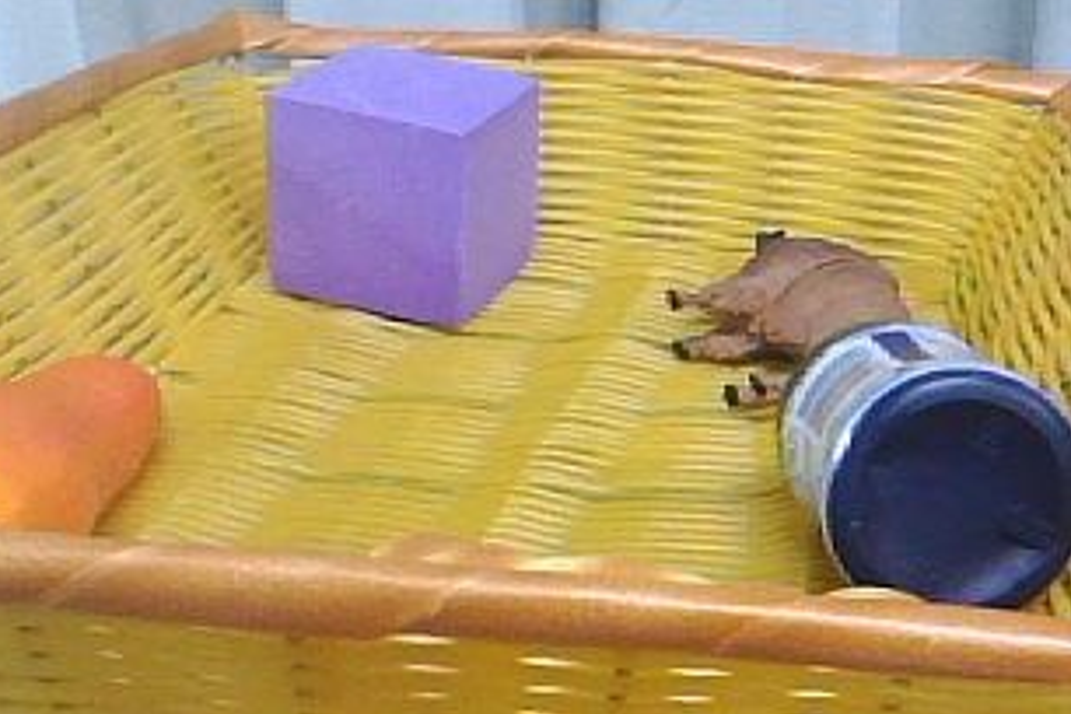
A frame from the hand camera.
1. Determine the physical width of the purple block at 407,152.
0.080 m.
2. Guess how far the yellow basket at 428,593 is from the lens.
0.217 m.
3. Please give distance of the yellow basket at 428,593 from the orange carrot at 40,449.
0.149 m.
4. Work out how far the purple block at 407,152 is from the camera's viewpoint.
0.468 m.
